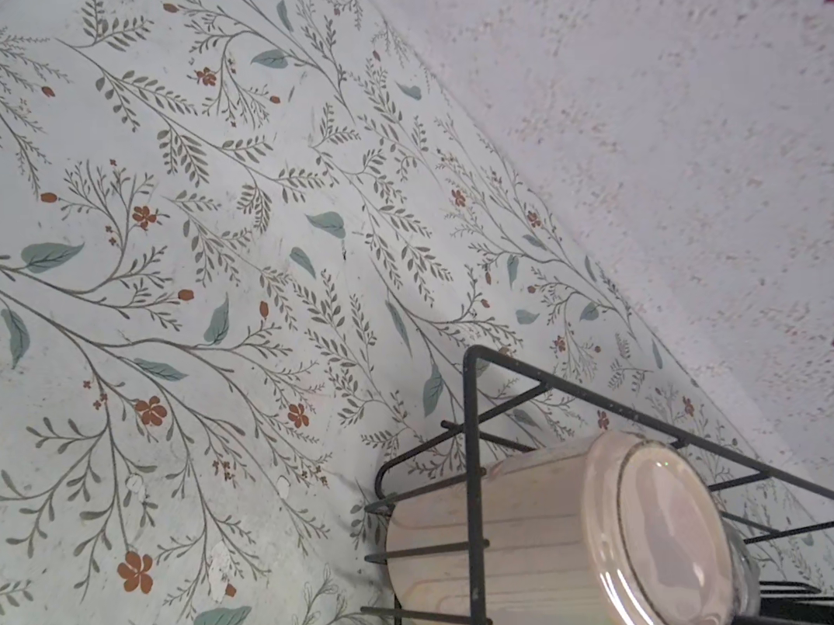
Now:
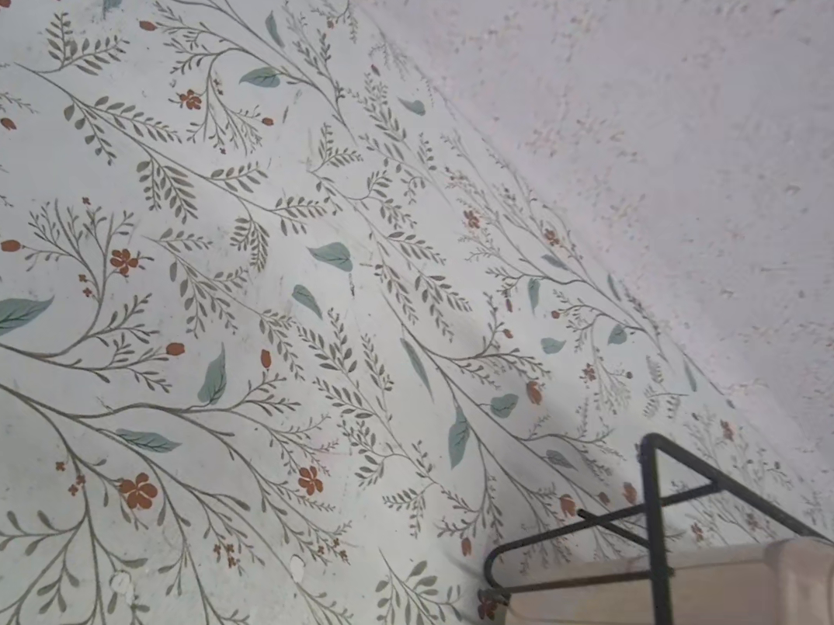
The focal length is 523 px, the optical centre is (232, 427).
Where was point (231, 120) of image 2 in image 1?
[242, 97]
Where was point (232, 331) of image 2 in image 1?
[236, 284]
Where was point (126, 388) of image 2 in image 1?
[143, 325]
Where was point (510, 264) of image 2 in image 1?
[492, 241]
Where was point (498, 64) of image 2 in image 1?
[492, 54]
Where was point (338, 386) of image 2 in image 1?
[327, 337]
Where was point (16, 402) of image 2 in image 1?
[52, 329]
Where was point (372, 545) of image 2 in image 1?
[349, 474]
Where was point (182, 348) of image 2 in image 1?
[191, 295]
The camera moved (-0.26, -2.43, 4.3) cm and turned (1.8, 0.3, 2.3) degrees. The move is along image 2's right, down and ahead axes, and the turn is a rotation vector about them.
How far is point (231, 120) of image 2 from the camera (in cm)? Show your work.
Same point in image 1: (242, 97)
Lens distortion: small, but non-square pixels can throw off triangulation
Estimated depth: about 31.2 cm
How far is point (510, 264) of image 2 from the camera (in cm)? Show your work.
Same point in image 1: (492, 241)
Lens distortion: small, but non-square pixels can throw off triangulation
Estimated depth: about 39.4 cm
